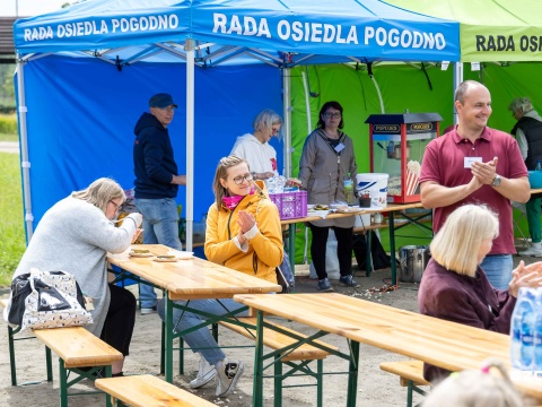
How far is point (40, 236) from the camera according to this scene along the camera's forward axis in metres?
5.96

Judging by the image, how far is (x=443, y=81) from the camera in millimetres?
11912

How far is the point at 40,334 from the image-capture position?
18.3 feet

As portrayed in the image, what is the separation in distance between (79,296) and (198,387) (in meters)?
0.95

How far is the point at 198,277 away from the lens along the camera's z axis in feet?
18.5

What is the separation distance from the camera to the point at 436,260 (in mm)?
4209

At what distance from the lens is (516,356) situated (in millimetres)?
3255

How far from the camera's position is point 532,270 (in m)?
4.06

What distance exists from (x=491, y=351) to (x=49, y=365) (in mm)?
3630

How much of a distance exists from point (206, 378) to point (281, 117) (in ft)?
15.7

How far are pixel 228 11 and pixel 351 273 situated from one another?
12.0ft

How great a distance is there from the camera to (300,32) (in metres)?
7.69

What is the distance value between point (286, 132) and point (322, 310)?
6.13 m

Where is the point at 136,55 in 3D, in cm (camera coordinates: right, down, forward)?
(-122, -133, 935)

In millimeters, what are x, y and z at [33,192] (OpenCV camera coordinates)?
(-2024, -91, 8824)

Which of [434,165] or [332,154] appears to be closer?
[434,165]

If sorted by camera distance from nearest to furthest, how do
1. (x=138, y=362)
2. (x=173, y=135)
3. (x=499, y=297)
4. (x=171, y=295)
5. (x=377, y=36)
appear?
(x=499, y=297) < (x=171, y=295) < (x=138, y=362) < (x=377, y=36) < (x=173, y=135)

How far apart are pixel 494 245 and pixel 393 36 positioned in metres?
3.33

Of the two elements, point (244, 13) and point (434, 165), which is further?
point (244, 13)

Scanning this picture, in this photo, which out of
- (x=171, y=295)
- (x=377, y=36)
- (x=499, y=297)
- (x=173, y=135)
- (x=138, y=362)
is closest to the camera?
(x=499, y=297)

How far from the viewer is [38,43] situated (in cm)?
825

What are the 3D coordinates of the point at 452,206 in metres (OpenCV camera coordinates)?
(0.99, 0.02, 5.68)
